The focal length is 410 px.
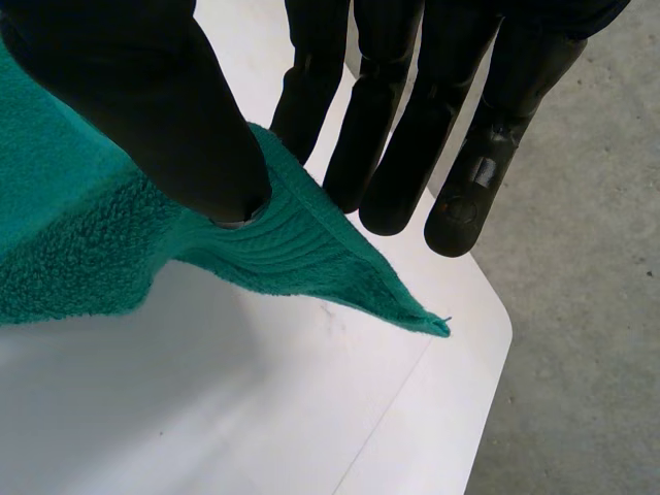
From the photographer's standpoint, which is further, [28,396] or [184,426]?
[184,426]

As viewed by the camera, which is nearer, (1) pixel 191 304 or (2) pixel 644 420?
(1) pixel 191 304

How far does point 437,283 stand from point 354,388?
248 mm

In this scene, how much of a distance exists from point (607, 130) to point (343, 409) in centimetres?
50.9

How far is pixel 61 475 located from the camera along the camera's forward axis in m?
0.21

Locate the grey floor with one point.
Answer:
(578, 308)

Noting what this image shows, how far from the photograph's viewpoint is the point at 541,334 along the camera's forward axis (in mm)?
688

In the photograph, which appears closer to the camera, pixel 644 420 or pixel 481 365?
pixel 481 365

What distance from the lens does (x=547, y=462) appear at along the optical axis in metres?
0.77

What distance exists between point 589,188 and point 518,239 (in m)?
0.13

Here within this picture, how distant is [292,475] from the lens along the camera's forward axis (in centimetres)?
29.8

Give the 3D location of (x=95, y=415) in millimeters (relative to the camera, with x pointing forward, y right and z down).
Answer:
(233, -134, 99)

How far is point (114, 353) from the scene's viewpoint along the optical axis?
254 mm

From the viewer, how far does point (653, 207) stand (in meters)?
0.55

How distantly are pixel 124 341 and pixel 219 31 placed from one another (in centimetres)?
38.7

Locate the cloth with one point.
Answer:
[92, 236]

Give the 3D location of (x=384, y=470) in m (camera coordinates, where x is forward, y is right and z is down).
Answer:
(0.358, 0.051, 0.201)

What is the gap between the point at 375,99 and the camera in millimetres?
136

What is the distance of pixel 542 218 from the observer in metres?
0.62
